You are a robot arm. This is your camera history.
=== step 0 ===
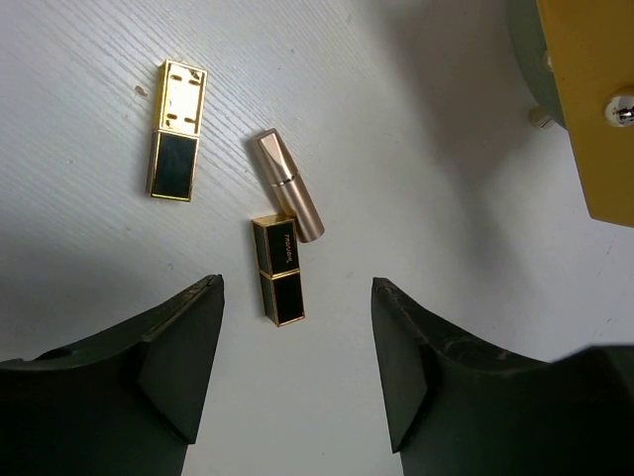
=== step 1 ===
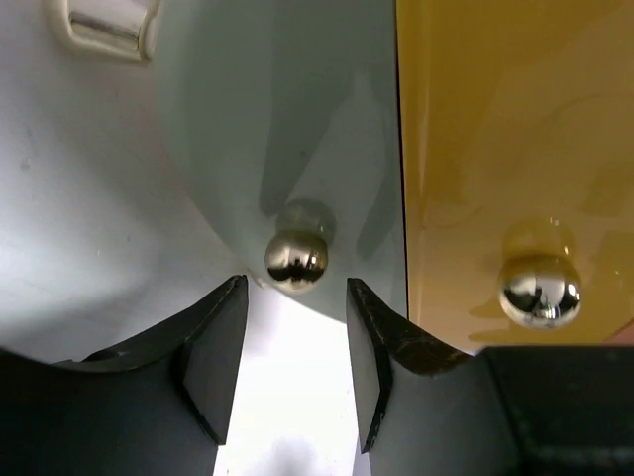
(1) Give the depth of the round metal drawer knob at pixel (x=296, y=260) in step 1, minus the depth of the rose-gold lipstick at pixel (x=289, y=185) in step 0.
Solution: -5 inches
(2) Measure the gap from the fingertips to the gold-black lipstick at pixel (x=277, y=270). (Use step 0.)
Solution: Approximately 4 inches
